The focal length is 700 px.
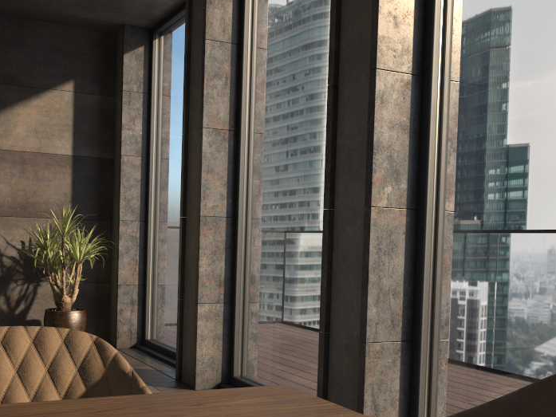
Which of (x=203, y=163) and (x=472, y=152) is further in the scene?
(x=203, y=163)

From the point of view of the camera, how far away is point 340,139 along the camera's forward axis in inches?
135

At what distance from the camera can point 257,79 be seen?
4.82 meters

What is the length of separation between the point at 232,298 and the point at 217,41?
177 cm

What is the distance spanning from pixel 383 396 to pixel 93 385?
197cm

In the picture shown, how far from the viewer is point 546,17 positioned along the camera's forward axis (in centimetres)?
277

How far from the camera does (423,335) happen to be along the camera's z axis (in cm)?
319

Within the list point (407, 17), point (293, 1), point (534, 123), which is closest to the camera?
point (534, 123)

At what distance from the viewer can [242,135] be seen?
4913 millimetres

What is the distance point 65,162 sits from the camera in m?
6.57

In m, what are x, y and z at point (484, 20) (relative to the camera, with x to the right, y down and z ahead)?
(0.85, -0.77, 3.05)

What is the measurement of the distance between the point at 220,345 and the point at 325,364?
62.8 inches

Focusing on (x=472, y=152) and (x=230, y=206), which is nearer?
(x=472, y=152)

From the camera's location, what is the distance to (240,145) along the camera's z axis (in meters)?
4.91

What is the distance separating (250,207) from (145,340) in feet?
7.65

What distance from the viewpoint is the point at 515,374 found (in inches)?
109

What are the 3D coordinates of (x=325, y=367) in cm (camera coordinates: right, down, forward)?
(23, 78, 340)

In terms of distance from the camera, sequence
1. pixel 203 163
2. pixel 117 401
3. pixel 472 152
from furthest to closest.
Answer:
pixel 203 163 > pixel 472 152 > pixel 117 401

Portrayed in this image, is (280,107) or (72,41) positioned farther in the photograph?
(72,41)

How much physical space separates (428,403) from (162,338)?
349cm

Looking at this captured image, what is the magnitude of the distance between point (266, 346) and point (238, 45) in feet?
6.83

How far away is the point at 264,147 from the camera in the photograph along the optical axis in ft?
15.3

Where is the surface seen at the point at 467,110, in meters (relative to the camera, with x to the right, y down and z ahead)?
(0.80, -0.41, 3.10)
